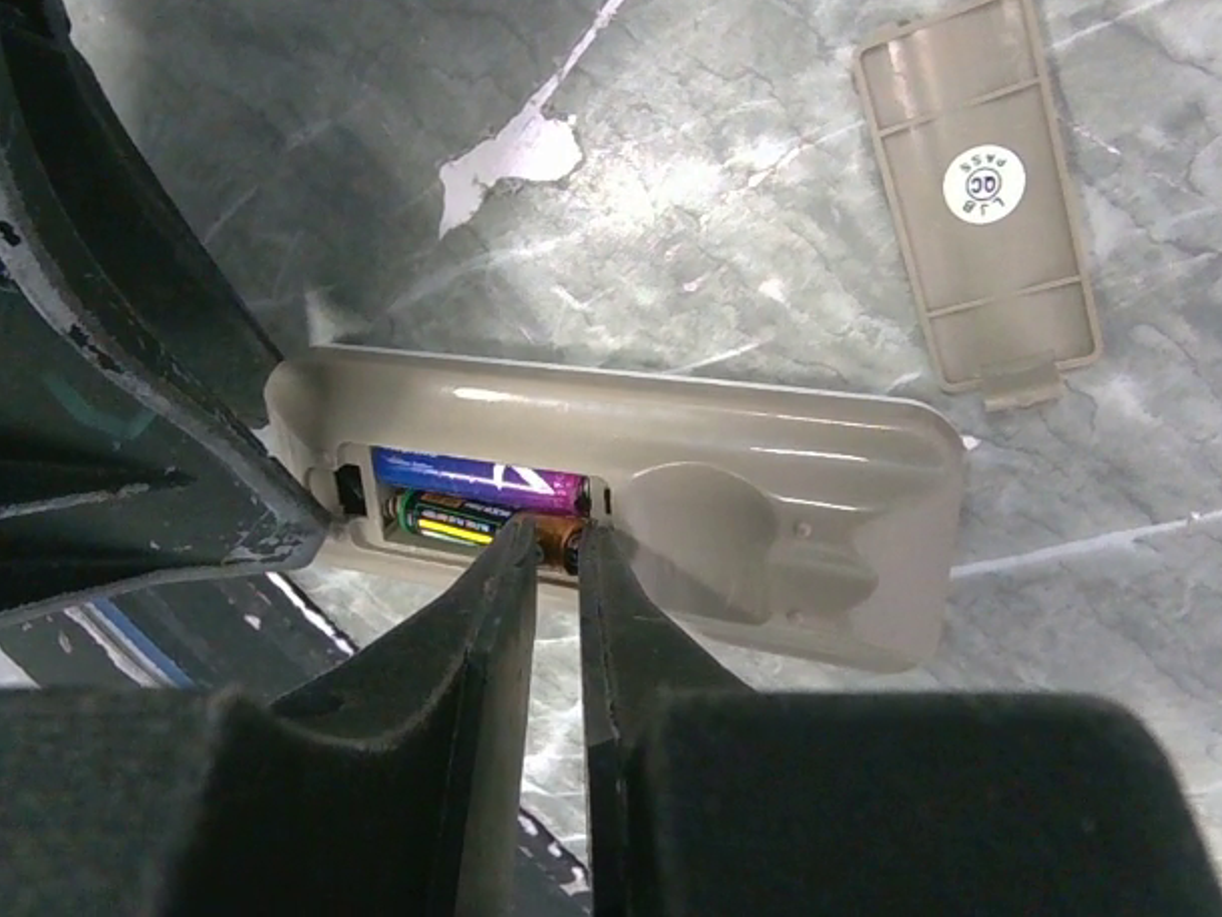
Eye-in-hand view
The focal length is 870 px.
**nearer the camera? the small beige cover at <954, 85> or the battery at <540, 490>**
the small beige cover

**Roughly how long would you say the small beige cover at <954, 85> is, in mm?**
57 mm

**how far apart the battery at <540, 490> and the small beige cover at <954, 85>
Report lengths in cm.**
9.1 cm

